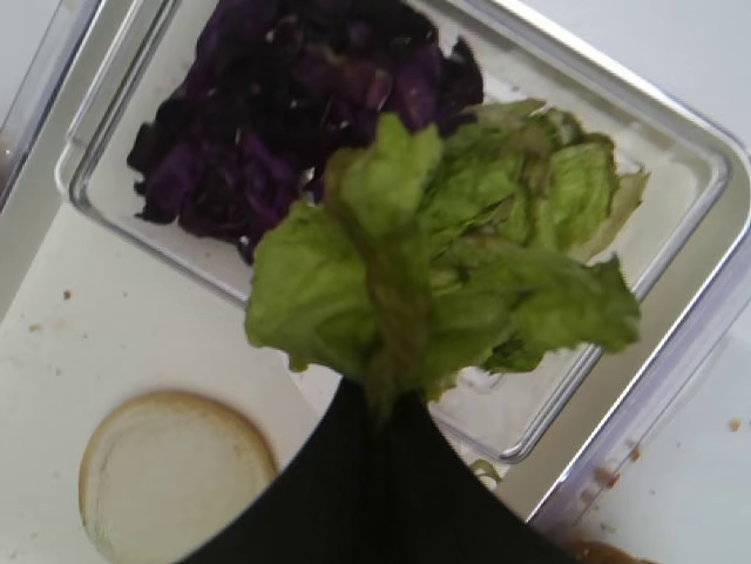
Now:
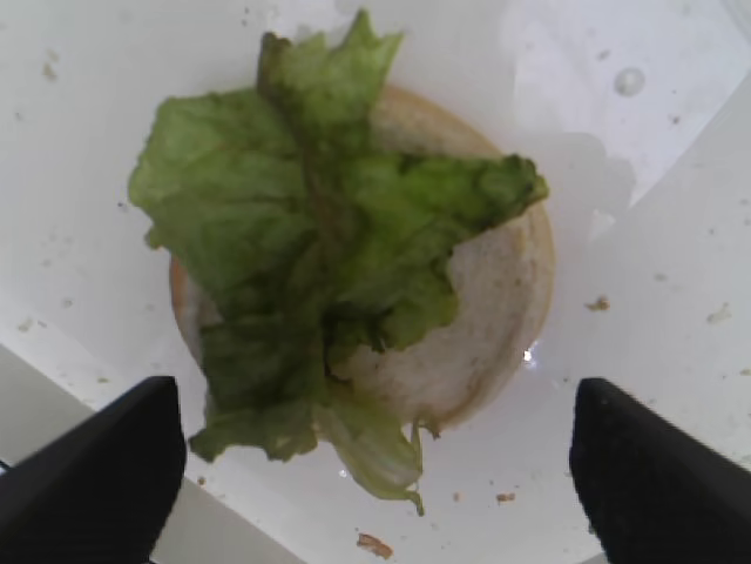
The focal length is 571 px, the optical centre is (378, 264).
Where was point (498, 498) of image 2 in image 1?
out of view
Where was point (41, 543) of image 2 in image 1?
on the gripper
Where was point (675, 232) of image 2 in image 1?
hidden
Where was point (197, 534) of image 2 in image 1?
out of view
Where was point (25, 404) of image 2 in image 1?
out of view
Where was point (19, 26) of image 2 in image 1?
out of view
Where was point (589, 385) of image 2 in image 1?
on the gripper
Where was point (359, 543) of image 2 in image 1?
out of view
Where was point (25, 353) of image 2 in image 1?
out of view
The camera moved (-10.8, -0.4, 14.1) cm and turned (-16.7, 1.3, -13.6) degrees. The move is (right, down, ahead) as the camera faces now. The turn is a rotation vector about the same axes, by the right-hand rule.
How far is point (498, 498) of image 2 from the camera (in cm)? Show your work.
In image 1: out of view, so can't triangulate
Estimated depth ≈ 17.7 cm
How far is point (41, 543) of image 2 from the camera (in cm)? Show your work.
In image 1: it moves with the camera, so can't triangulate
Estimated depth ≈ 7.3 cm
